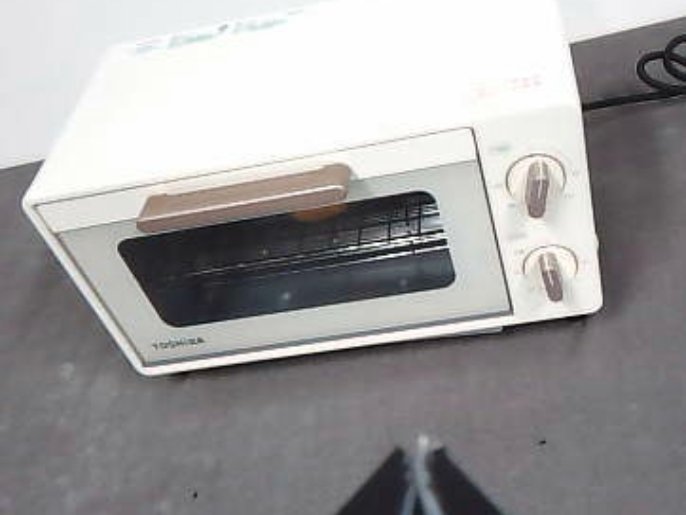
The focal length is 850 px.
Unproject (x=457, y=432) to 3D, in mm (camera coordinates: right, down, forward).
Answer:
(79, 122, 584)

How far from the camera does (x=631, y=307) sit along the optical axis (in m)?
0.627

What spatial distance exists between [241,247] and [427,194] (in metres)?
0.136

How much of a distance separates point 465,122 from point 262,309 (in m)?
0.217

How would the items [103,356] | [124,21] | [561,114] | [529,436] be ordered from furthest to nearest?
[124,21]
[103,356]
[529,436]
[561,114]

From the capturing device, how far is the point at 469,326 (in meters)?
0.620

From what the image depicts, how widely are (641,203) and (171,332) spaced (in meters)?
0.398

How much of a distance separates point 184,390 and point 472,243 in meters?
0.271

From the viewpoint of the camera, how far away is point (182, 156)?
1.838 feet

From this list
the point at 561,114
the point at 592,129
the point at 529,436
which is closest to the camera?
the point at 561,114

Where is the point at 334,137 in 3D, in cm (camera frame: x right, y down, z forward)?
(-0.5, -7.3, 52.7)

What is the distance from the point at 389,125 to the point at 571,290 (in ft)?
0.583

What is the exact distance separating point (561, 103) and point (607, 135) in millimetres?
331

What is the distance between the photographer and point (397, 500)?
0.107 metres

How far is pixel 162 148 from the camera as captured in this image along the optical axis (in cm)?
57.3

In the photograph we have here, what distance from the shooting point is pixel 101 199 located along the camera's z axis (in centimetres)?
56.6

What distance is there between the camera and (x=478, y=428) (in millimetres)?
582

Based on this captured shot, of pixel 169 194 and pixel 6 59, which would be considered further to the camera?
pixel 6 59

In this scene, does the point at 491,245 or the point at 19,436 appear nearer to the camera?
the point at 491,245

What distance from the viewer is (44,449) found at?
2.234ft

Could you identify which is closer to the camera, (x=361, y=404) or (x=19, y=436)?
(x=361, y=404)

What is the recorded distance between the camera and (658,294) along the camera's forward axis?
2.064 feet

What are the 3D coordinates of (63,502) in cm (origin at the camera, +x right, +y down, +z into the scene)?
(-20.1, 17.8, 63.5)
